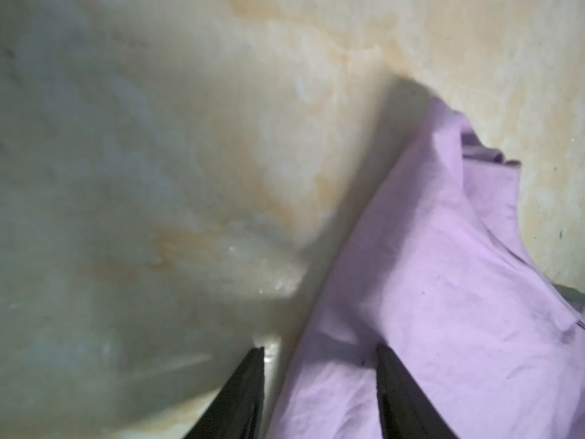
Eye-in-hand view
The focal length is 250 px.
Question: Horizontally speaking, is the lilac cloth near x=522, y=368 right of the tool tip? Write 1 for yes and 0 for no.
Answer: 1

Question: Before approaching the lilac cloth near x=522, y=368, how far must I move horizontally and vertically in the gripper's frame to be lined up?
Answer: right by 4.9 inches, then down by 2.4 inches

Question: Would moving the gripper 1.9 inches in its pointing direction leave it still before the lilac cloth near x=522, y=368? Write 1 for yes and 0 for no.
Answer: 0

